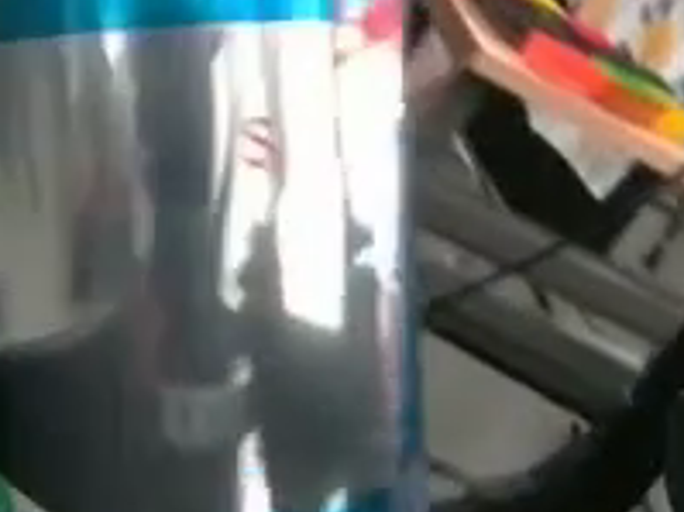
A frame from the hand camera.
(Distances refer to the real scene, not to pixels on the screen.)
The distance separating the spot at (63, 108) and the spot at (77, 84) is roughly 0.003 meters.
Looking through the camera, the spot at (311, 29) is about 0.105 meters away.
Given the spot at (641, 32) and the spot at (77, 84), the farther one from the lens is the spot at (641, 32).
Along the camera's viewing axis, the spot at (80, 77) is 0.101 meters out.
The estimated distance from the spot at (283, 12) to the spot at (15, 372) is 0.043 meters.
